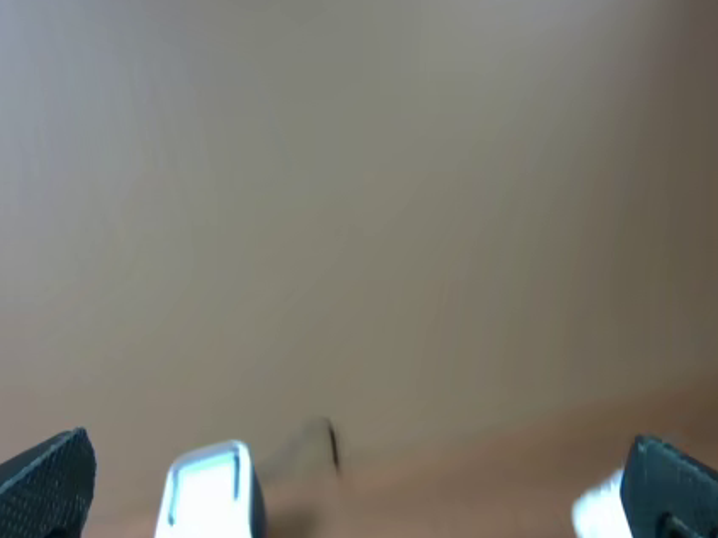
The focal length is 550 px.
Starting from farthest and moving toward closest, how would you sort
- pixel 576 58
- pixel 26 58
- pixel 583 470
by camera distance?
pixel 26 58 > pixel 576 58 > pixel 583 470

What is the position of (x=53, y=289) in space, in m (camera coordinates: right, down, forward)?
(-0.359, 0.024, 0.644)

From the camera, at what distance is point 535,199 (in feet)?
1.93

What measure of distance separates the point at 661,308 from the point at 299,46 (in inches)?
18.92

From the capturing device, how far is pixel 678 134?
1.852 feet

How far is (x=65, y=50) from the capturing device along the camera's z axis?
0.59 metres

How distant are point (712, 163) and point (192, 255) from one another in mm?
567

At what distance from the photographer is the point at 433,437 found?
64.7cm

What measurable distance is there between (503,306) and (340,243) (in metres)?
0.19

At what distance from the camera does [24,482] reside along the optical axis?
7.6 centimetres

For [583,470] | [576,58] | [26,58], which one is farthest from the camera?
[26,58]

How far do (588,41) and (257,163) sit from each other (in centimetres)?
36.7

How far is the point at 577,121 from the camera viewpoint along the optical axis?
1.866 ft

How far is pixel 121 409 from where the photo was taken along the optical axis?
0.67 metres

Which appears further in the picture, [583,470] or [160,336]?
[160,336]

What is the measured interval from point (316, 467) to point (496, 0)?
0.56 metres

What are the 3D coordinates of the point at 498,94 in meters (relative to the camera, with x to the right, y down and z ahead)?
(0.145, -0.182, 0.568)

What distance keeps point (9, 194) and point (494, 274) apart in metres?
0.56

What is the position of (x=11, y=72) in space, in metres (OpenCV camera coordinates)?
(-0.387, -0.219, 0.602)

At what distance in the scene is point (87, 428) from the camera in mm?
675

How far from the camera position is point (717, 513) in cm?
7.1

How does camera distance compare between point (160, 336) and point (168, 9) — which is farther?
point (160, 336)

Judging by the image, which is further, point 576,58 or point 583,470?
point 576,58
